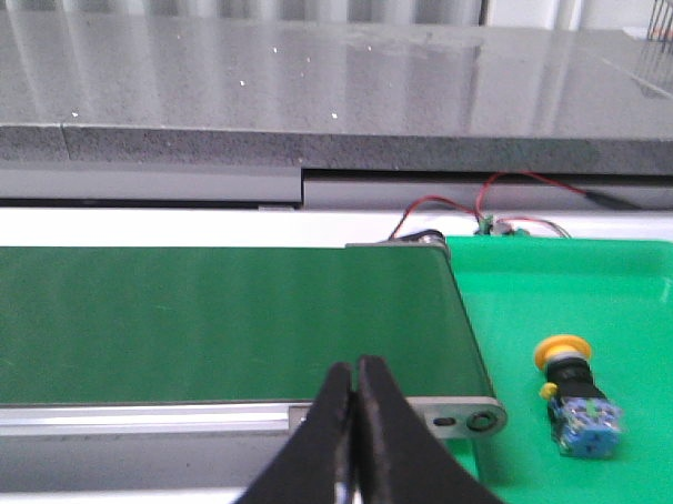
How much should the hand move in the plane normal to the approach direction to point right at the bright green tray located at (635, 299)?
The in-plane displacement from the gripper axis to the bright green tray located at (635, 299) amounts to 23.8 centimeters right and 13.2 centimeters down.

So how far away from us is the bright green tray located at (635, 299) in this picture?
Depth: 47.3 centimeters.

